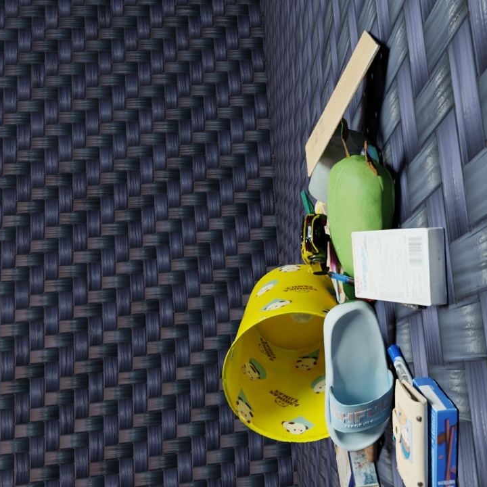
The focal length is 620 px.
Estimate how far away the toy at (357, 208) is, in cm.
87.4
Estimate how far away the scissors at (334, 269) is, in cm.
91.3
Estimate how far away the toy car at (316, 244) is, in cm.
94.7
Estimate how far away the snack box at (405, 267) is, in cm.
73.0
